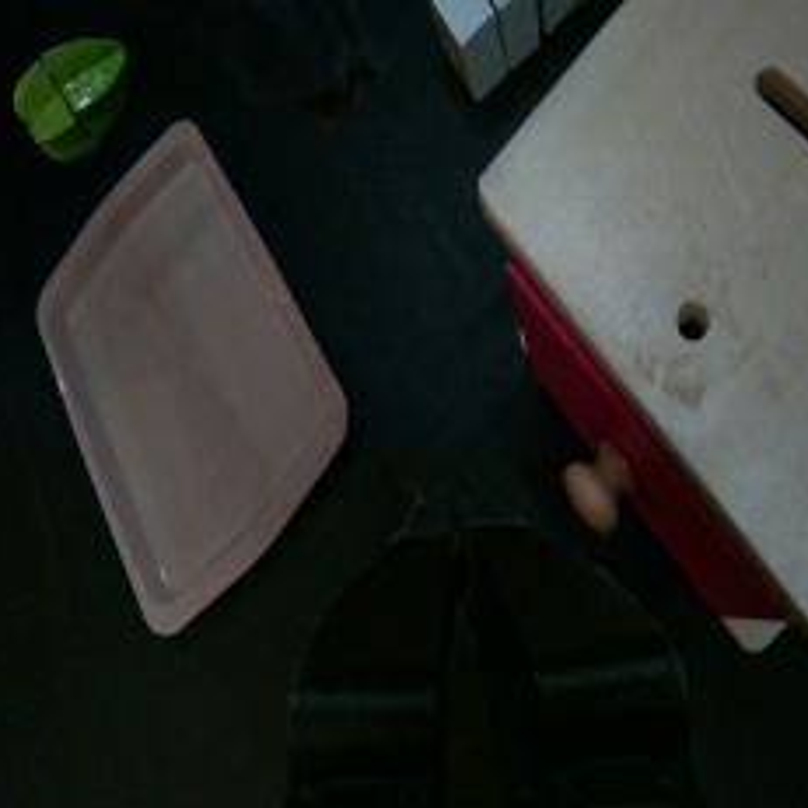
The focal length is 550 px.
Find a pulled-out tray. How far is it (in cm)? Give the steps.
Location: (204, 407)
Endpoints: (98, 215), (265, 550)
Apparent span = √((265 - 98)² + (550 - 215)²) = 374 px
Physical span ≈ 25.0 cm
Distance from the camera = focal length · physical span / apparent span = 550 · 25.0 / 374 = 36.8 cm
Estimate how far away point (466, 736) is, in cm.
26.0
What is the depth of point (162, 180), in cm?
39.7
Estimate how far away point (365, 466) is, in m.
0.306
